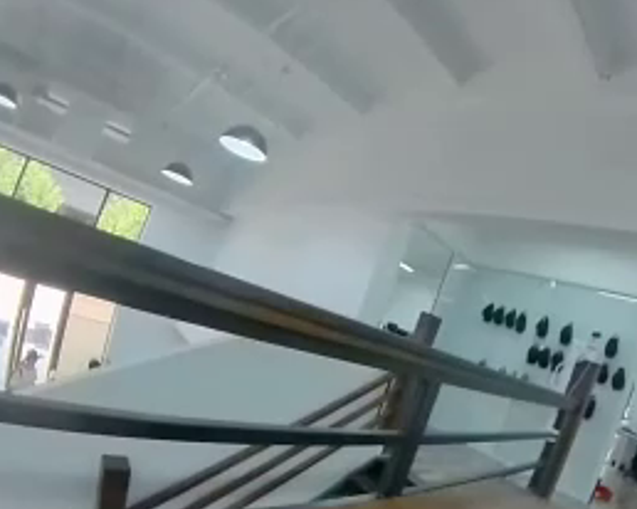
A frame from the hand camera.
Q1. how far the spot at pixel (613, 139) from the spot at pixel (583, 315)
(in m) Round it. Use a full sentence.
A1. The distance separating the spot at pixel (613, 139) and the spot at pixel (583, 315) is roughly 2.2 meters.

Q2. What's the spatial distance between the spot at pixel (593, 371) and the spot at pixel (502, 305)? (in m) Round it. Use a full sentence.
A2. Measured point to point, the spot at pixel (593, 371) and the spot at pixel (502, 305) are 2.6 meters apart.

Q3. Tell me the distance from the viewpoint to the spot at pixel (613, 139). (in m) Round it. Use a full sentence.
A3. The spot at pixel (613, 139) has a depth from the camera of 2.1 meters.

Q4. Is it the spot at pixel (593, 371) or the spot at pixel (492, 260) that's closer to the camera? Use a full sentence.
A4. Of the spot at pixel (593, 371) and the spot at pixel (492, 260), the shallower in depth is the spot at pixel (593, 371).

